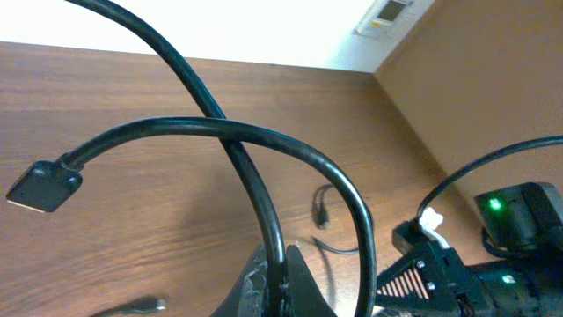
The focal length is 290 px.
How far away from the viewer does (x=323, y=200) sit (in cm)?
57.7

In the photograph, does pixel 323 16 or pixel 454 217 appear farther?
pixel 454 217

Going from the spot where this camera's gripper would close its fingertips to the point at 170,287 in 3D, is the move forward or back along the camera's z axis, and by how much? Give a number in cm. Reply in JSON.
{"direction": "forward", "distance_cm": 27.5}

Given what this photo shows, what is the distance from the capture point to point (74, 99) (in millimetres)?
454

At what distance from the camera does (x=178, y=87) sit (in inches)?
22.37

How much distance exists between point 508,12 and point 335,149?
543 mm

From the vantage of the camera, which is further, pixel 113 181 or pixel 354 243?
pixel 354 243

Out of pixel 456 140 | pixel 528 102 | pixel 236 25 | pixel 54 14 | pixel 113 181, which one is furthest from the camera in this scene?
pixel 456 140

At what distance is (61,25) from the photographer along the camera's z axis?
0.471 metres

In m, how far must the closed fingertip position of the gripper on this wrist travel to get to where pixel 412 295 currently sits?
0.215

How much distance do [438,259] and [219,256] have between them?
291 mm

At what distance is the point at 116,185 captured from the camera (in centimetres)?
41.1

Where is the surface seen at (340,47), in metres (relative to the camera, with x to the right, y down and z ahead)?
(0.170, -0.322, 0.827)

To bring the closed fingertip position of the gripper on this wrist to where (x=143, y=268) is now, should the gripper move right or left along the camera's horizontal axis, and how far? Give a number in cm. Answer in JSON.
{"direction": "left", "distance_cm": 17.9}

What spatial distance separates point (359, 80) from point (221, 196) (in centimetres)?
67.5

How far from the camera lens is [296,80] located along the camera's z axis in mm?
776

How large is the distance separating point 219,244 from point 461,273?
0.312 m

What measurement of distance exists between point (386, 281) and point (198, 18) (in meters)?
0.560

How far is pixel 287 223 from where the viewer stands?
0.507 meters

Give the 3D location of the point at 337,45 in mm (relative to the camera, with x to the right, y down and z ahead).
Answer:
(157, -324, 813)

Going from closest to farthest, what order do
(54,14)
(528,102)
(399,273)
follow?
(399,273) → (54,14) → (528,102)

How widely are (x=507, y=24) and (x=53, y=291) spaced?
1.017 metres

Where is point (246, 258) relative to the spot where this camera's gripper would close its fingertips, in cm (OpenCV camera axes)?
(-5.4, 11.9, 34.4)

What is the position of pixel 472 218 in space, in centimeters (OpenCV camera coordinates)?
(53.3, 16.7, 79.2)

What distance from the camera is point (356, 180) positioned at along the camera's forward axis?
2.152ft

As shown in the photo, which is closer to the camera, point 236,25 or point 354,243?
point 354,243

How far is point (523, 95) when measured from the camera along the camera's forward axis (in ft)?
2.273
